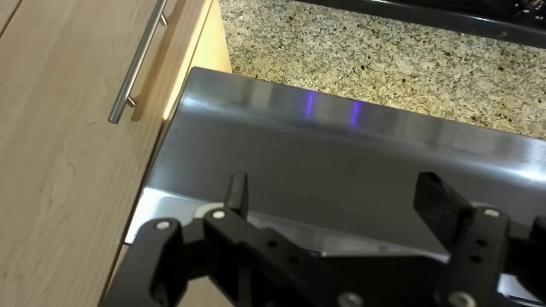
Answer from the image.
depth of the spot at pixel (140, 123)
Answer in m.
0.395 m.
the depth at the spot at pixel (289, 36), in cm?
I'd estimate 79.7 cm.
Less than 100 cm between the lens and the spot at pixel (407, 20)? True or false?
True
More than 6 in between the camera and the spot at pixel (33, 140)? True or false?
True
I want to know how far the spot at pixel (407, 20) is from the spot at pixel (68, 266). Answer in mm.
Just about 851 mm.
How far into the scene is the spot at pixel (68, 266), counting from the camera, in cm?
Around 34.0 cm.
